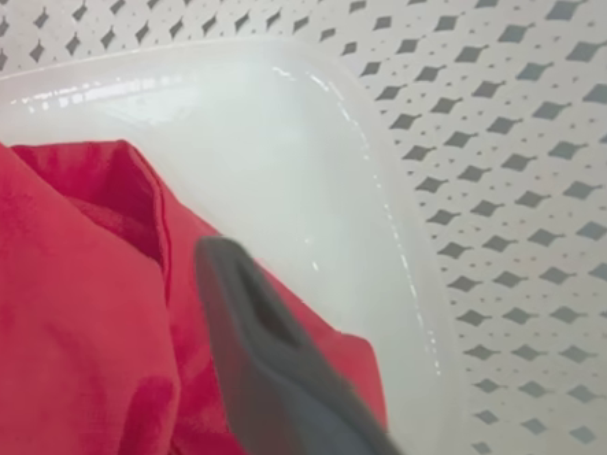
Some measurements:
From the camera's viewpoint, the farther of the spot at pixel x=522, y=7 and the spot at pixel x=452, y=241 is the spot at pixel x=452, y=241.
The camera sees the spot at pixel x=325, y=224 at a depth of 24.9 cm.
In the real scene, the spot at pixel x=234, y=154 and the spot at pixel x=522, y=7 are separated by 9.2 cm, point to point.
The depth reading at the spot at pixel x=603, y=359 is 22.3 cm.
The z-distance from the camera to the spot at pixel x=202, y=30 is 21.5 cm.
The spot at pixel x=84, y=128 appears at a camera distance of 20.3 cm.
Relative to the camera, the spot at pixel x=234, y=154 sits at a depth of 23.2 cm.
